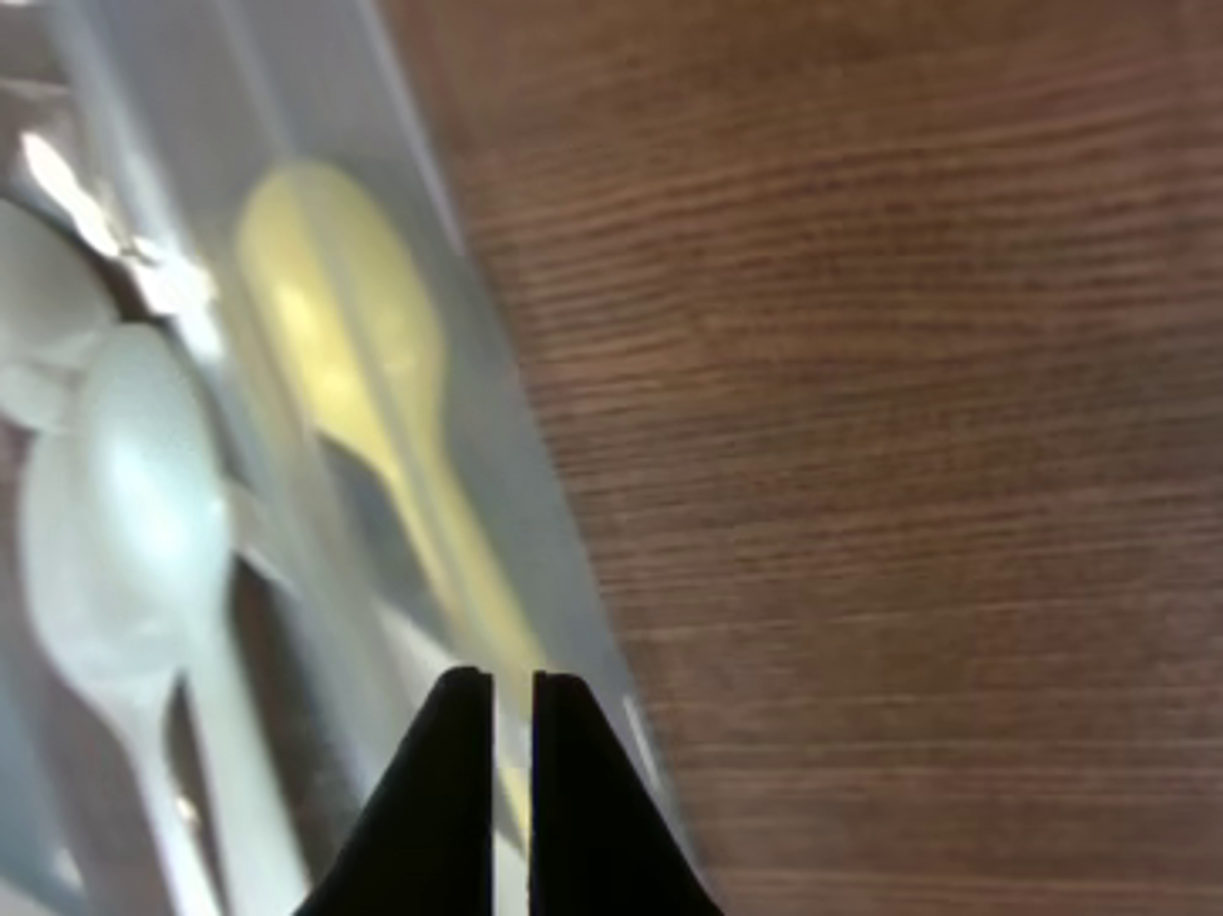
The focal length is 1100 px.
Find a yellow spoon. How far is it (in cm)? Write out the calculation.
Pixel: (311, 217)
Opposite edges: (283, 167), (523, 701)
Span in pixels = sqrt((523 - 283)**2 + (701 - 167)**2) = 585 px
True span ~ 10.9 cm
Depth = focal length * true span / span in pixels = 1100 * 10.9 / 585 = 20.5 cm
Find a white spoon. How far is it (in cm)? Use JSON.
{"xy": [21, 311], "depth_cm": 20.9}
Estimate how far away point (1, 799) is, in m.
0.241
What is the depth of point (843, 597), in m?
0.185
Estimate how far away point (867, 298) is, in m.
0.176
